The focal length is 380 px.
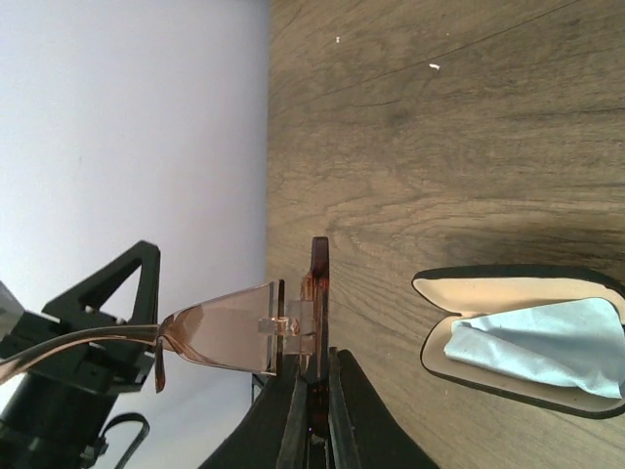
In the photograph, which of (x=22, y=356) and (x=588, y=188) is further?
(x=588, y=188)

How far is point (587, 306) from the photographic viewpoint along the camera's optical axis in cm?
25.6

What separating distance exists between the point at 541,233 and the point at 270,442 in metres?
0.299

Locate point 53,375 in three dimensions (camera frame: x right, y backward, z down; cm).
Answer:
(-14.4, -21.0, 7.9)

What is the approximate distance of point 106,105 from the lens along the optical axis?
2.010 feet

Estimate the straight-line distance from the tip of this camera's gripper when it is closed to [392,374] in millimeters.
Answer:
379

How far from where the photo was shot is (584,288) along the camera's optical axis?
0.239m

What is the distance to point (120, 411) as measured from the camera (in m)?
0.682

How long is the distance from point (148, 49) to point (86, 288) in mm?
530

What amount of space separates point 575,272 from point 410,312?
200mm

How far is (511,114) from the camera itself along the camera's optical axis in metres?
0.307

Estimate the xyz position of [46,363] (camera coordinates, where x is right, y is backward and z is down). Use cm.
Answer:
(-14.8, -21.1, 7.2)

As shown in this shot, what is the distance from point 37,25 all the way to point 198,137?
10.79 inches

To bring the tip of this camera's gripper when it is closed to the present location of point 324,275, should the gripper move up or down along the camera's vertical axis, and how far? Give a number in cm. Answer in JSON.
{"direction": "up", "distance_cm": 2.4}

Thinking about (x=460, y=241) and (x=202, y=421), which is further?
(x=202, y=421)

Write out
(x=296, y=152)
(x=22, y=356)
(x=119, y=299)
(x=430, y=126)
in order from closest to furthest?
(x=22, y=356) → (x=430, y=126) → (x=296, y=152) → (x=119, y=299)

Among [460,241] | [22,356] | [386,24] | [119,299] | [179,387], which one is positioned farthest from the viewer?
[179,387]

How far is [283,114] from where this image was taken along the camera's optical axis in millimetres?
639

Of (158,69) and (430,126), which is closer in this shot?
(430,126)

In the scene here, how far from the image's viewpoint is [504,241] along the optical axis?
317 millimetres

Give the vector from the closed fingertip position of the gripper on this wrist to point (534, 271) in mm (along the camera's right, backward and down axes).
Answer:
(145, -152, -10)

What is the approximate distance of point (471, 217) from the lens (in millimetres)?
342

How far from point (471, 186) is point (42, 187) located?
1.990ft

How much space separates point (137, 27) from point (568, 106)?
2.096 feet

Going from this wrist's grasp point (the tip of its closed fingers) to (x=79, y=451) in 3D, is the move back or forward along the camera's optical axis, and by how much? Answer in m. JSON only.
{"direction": "forward", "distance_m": 0.134}

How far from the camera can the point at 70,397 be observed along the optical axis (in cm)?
22.4

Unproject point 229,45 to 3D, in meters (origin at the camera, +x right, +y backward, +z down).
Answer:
(-0.152, -0.706, -0.353)
